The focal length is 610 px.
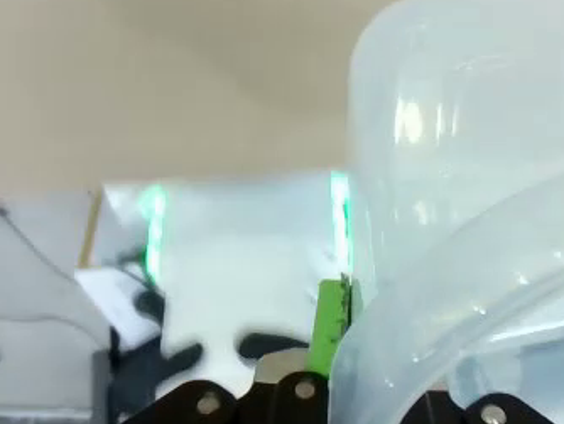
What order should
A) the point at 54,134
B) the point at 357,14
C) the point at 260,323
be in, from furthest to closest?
the point at 260,323, the point at 54,134, the point at 357,14

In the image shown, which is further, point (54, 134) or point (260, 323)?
point (260, 323)

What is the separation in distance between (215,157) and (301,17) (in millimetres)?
87

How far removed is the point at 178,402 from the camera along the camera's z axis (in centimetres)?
10.8

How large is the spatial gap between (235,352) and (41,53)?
197 mm

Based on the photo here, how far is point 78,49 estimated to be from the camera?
0.241 meters

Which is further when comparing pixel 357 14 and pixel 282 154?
pixel 282 154

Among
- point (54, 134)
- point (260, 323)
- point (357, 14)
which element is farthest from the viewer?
point (260, 323)

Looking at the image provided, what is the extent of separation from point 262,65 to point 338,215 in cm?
22.5

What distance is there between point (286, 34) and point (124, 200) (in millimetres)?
298

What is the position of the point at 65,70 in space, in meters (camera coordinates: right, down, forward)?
(-0.094, -0.060, 0.248)

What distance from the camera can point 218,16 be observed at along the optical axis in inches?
9.09

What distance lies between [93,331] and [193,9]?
202.6cm

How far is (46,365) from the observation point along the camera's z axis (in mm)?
2309

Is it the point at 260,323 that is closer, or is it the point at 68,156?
the point at 68,156

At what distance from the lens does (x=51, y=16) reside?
22.8cm

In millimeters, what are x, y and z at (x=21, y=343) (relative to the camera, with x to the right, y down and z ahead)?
(-1013, 518, 2201)

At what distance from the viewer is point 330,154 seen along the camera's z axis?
0.951ft

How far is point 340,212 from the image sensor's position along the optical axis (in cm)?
46.1

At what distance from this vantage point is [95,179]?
0.986 ft

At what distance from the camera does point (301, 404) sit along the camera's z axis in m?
0.106

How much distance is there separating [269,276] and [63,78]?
0.623ft

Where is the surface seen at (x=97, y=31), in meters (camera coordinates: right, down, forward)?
(-0.076, -0.072, 0.235)
